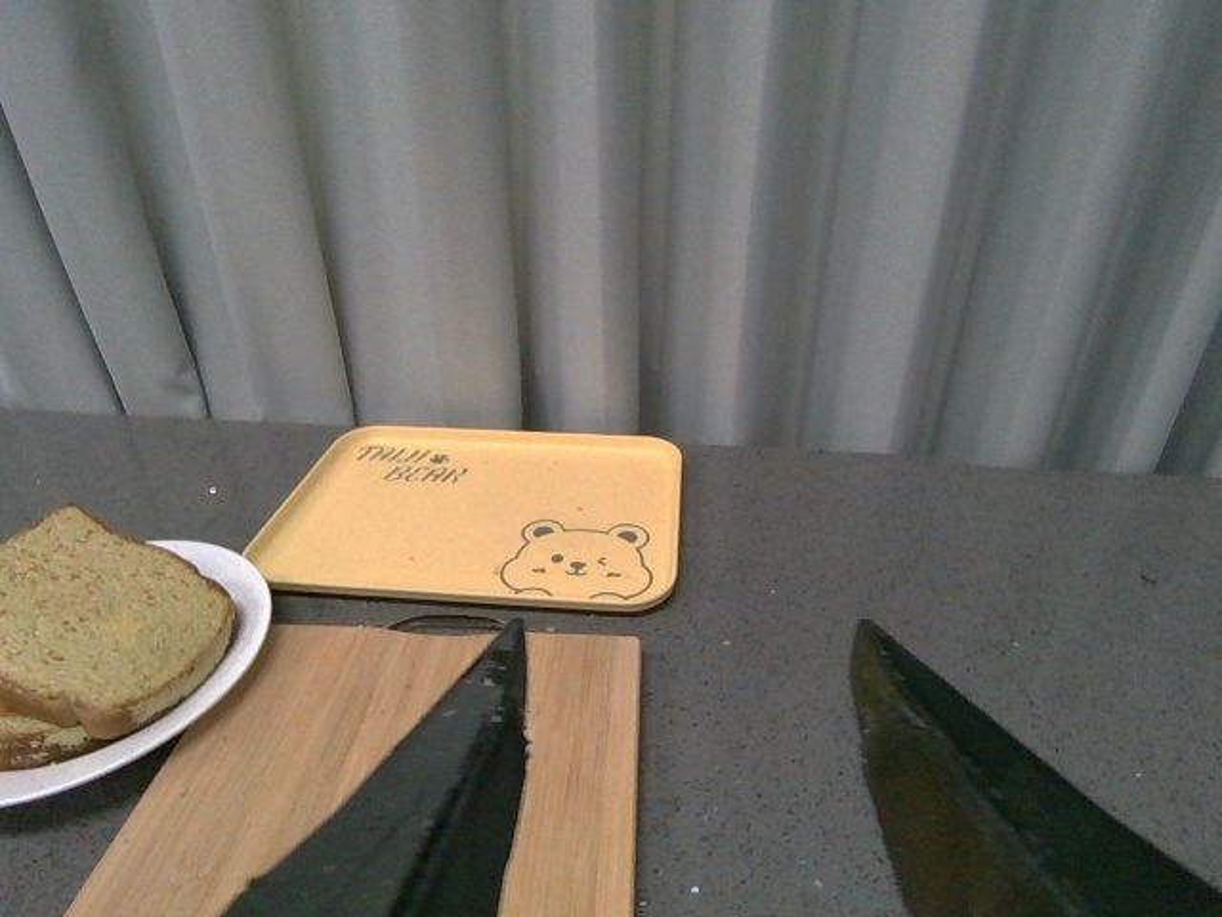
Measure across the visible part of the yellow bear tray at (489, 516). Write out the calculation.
True span ≈ 31.7 cm
Opposite edges: (279, 508), (678, 526)
Span in the image = sqrt((678 - 279)^2 + (526 - 508)^2) = 399 px
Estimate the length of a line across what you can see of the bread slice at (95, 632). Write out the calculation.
True span ≈ 11.0 cm
Opposite edges: (51, 723), (140, 543)
Span in the image = sqrt((140 - 51)^2 + (723 - 543)^2) = 201 px
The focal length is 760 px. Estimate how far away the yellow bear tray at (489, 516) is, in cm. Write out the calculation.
Depth = focal length * true span / span in the image = 760 * 31.7 / 399 = 60.4 cm
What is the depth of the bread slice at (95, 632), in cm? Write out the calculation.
Depth = focal length * true span / span in the image = 760 * 11.0 / 201 = 41.6 cm
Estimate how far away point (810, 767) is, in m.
0.40
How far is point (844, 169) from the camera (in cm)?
61.2
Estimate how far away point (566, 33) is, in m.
0.55
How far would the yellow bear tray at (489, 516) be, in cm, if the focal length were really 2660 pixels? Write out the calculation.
Depth = focal length * true span / span in the image = 2660 * 31.7 / 399 = 211.3 cm
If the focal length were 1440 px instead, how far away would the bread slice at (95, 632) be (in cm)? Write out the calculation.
Depth = focal length * true span / span in the image = 1440 * 11.0 / 201 = 78.8 cm
